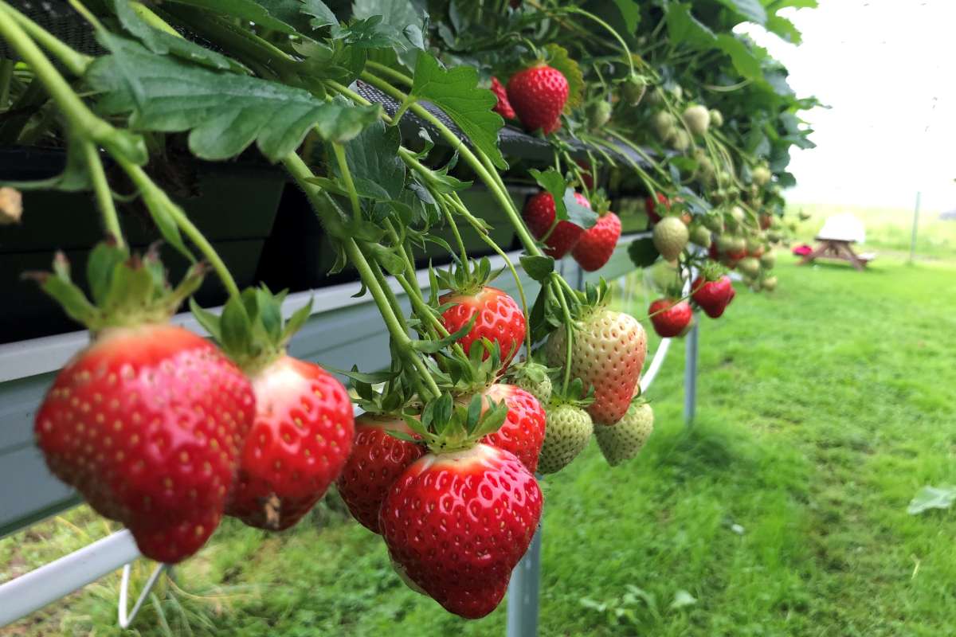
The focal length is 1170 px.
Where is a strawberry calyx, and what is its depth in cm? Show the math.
Location: (119, 287)
Endpoints: (23, 276), (197, 287)
Apparent size = sqrt((197 - 23)**2 + (287 - 276)**2) = 174 px
Physical size ~ 3.3 cm
Distance = focal length * physical size / apparent size = 1170 * 3.3 / 174 = 22.2 cm
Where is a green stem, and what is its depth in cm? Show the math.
Location: (364, 273)
Endpoints: (290, 153), (436, 396)
Apparent size = sqrt((436 - 290)**2 + (396 - 153)**2) = 283 px
Physical size ~ 7.1 cm
Distance = focal length * physical size / apparent size = 1170 * 7.1 / 283 = 29.4 cm
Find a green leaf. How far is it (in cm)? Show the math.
Location: (216, 106)
Endpoints: (87, 77), (357, 132)
Apparent size = sqrt((357 - 87)**2 + (132 - 77)**2) = 276 px
Physical size ~ 6.0 cm
Distance = focal length * physical size / apparent size = 1170 * 6.0 / 276 = 25.4 cm
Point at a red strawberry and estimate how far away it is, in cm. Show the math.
Location: (150, 432)
Endpoints: (118, 327), (186, 556)
Apparent size = sqrt((186 - 118)**2 + (556 - 327)**2) = 239 px
Physical size ~ 4.6 cm
Distance = focal length * physical size / apparent size = 1170 * 4.6 / 239 = 22.5 cm
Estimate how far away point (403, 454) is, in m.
0.345
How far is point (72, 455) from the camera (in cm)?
22.5
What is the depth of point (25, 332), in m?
0.366
